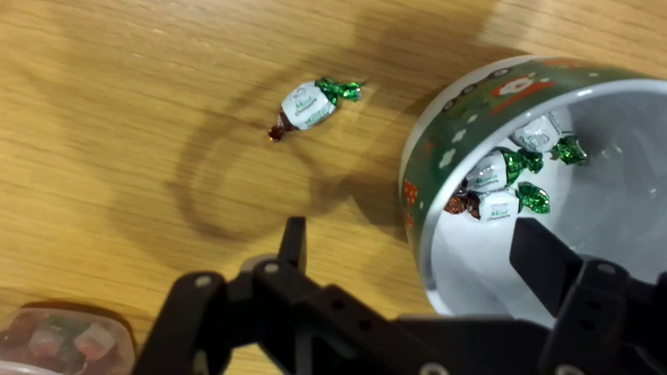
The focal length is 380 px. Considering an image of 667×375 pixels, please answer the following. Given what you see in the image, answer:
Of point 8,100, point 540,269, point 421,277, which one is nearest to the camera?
point 540,269

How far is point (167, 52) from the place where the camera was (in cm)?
18.5

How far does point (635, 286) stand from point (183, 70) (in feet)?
0.657

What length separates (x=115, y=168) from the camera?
21.3 centimetres

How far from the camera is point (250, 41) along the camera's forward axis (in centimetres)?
18.3

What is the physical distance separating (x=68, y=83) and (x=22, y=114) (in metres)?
0.033

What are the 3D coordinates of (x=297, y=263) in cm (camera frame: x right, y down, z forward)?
(-1.3, 2.4, 12.6)

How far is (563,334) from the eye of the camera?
0.080m

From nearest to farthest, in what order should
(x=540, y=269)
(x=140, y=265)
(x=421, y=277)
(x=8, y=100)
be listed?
1. (x=540, y=269)
2. (x=421, y=277)
3. (x=8, y=100)
4. (x=140, y=265)

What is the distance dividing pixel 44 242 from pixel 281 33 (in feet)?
0.640

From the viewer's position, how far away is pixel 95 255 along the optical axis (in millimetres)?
242

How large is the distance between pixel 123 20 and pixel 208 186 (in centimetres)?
9.1

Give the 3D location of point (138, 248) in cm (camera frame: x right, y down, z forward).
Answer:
(-12.4, 3.7, 23.9)

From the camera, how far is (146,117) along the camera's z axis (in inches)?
7.85

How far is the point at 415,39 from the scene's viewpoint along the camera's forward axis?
18.4 centimetres

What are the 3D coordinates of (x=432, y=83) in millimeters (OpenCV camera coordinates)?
(48, -54, 194)

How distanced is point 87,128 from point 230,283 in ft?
0.472

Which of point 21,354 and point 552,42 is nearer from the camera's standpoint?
point 552,42

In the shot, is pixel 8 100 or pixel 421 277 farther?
pixel 8 100

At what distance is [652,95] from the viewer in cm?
13.7

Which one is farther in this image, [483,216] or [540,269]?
[483,216]

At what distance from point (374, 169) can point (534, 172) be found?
0.092 meters

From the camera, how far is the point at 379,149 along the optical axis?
211 mm
